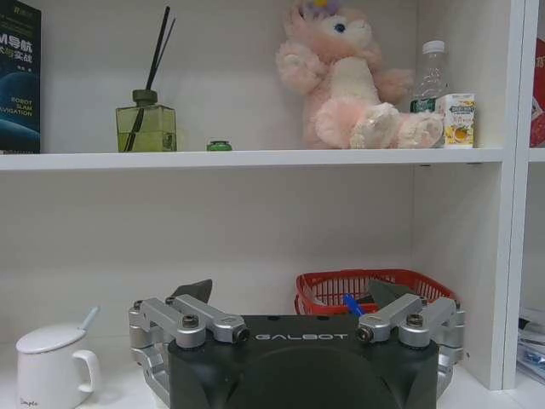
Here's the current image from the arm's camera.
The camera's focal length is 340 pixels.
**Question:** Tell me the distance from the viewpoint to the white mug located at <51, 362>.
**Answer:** about 43.9 centimeters

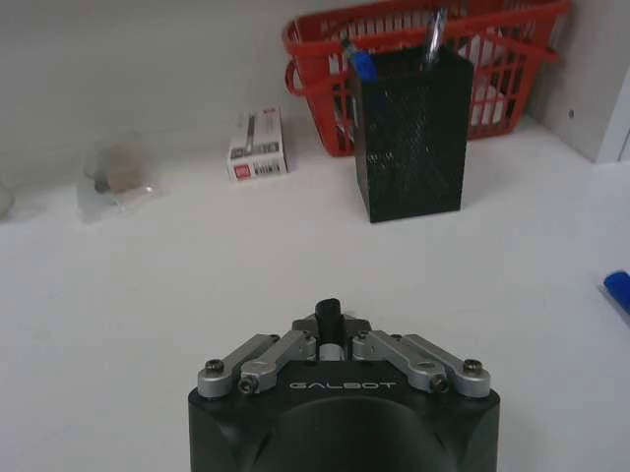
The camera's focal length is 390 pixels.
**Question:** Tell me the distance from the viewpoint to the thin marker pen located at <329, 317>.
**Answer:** about 19.6 centimeters

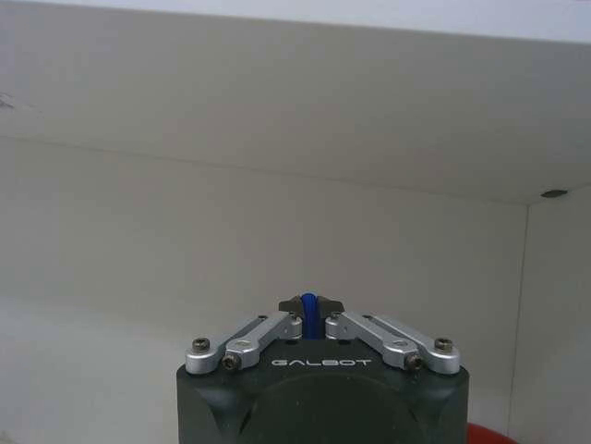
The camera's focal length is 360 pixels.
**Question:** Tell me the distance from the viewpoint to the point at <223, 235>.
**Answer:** about 38.2 centimeters

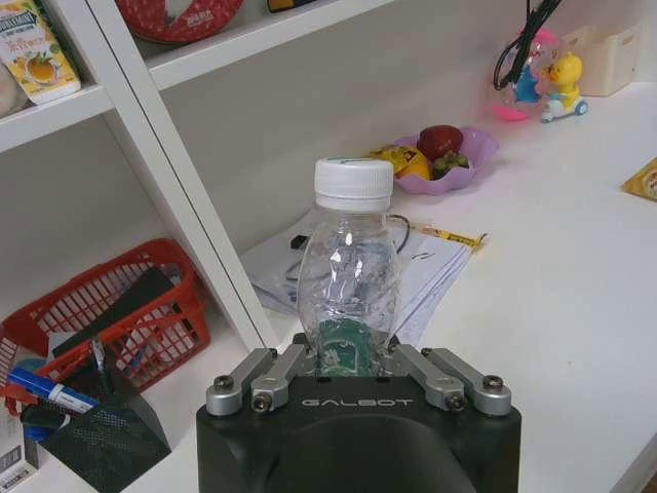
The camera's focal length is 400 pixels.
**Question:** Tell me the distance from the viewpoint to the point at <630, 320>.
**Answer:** about 41.6 centimeters

